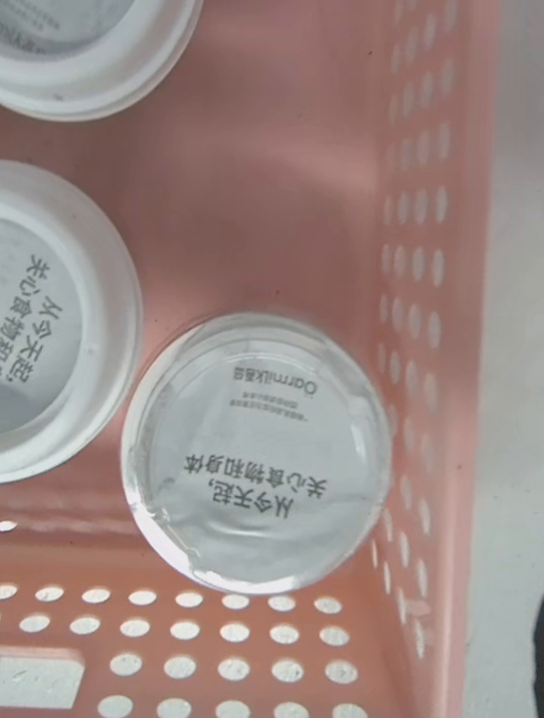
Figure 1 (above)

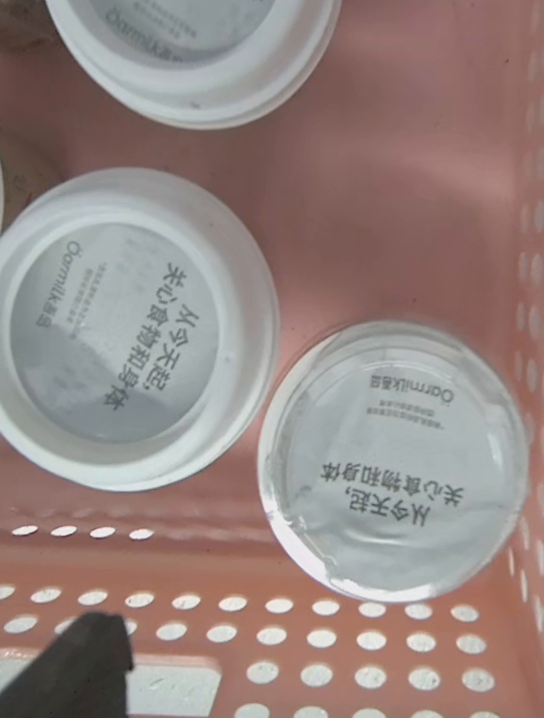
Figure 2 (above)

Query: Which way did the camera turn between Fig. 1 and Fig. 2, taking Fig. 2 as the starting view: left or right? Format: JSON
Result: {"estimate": "right"}
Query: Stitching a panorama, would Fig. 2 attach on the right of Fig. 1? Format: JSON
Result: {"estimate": "no"}
